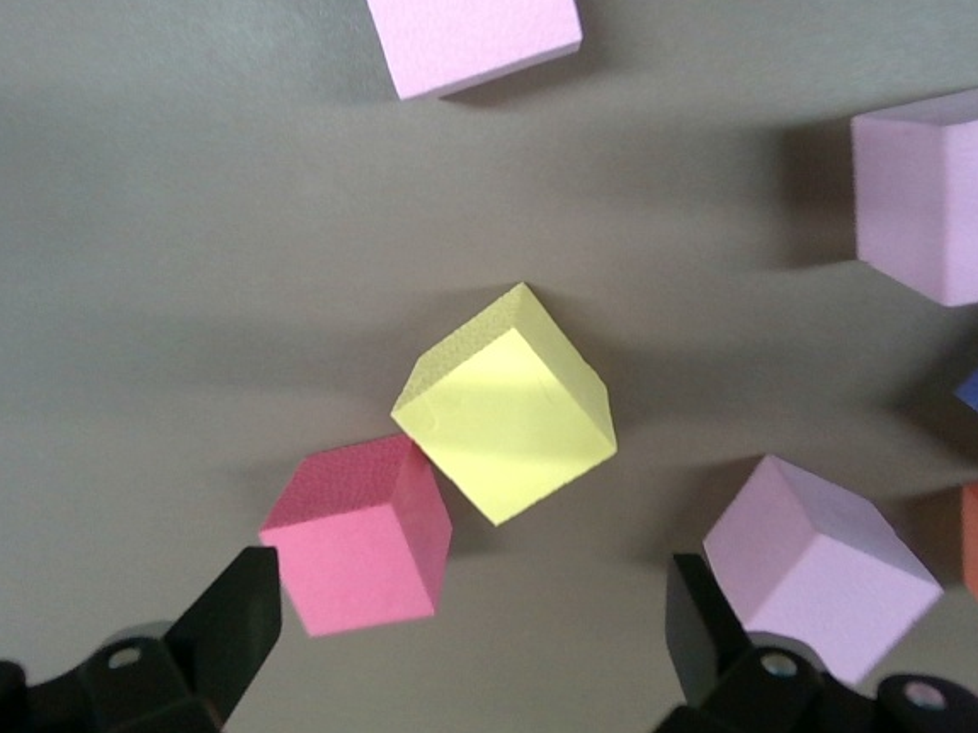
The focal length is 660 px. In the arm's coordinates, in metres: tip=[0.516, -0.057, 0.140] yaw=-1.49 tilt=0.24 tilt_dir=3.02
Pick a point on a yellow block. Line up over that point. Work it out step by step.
Yellow block: at (504, 405)
Spot straight below the gripper: (499, 424)
Offset right in the image ≈ 0.002 m
Offset up in the image ≈ 0.008 m
Image right, in the arm's axes = (cos(yaw), sin(yaw)) = (cos(-1.49), sin(-1.49)) = (0.081, -0.997)
Image up, in the arm's axes = (-sin(yaw), cos(yaw)) = (0.997, 0.081)
Move = offset right · image right + offset up · image up = 0.002 · (0.081, -0.997) + 0.008 · (0.997, 0.081) = (0.008, -0.001) m
Target = tip + move = (0.516, -0.057) + (0.008, -0.001) = (0.524, -0.058) m
Length of the move = √(0.008² + (-0.001)²) = 0.008 m
Already lined up (within 0.02 m)? 0.008 < 0.02, so yes
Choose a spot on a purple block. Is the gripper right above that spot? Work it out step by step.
Purple block: at (955, 172)
Spot straight below the gripper: (499, 424)
Offset right in the image ≈ 0.148 m
Offset up in the image ≈ 0.091 m
Image right, in the arm's axes = (cos(yaw), sin(yaw)) = (cos(-1.49), sin(-1.49)) = (0.081, -0.997)
Image up, in the arm's axes = (-sin(yaw), cos(yaw)) = (0.997, 0.081)
Move = offset right · image right + offset up · image up = 0.148 · (0.081, -0.997) + 0.091 · (0.997, 0.081) = (0.103, -0.140) m
Target = tip + move = (0.516, -0.057) + (0.103, -0.140) = (0.619, -0.197) m
Length of the move = √(0.103² + (-0.140)²) = 0.174 m
Lined up (within 0.02 m)? 0.174 ≥ 0.02, so no
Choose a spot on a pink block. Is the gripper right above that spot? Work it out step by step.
Pink block: at (358, 526)
Spot straight below the gripper: (499, 424)
Offset right in the image ≈ -0.060 m
Offset up in the image ≈ -0.048 m
Image right, in the arm's axes = (cos(yaw), sin(yaw)) = (cos(-1.49), sin(-1.49)) = (0.081, -0.997)
Image up, in the arm's axes = (-sin(yaw), cos(yaw)) = (0.997, 0.081)
Move = offset right · image right + offset up · image up = -0.060 · (0.081, -0.997) + (-0.048) · (0.997, 0.081) = (-0.053, 0.056) m
Target = tip + move = (0.516, -0.057) + (-0.053, 0.056) = (0.463, -0.001) m
Length of the move = √((-0.053)² + 0.056²) = 0.077 m
Lined up (within 0.02 m)? 0.077 ≥ 0.02, so no
